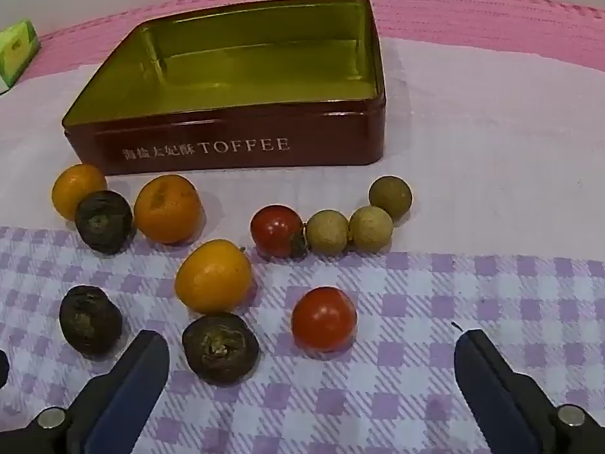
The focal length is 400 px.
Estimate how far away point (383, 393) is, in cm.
17.1
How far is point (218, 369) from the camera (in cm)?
17.0
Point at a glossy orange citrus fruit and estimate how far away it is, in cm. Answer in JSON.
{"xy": [213, 281], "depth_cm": 18.3}
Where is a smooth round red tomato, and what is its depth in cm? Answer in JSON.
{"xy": [323, 321], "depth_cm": 17.0}
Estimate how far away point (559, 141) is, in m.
0.258
